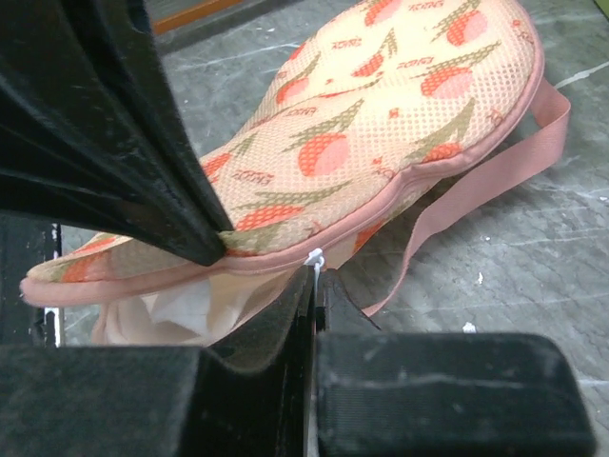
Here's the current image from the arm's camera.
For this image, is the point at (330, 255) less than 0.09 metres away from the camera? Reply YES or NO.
NO.
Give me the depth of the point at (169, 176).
Approx. 0.117 metres.
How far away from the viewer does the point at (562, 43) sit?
Approx. 0.282 metres.
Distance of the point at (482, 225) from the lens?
Approx. 0.232 metres.
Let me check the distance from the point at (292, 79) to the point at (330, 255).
Approx. 0.151 metres.
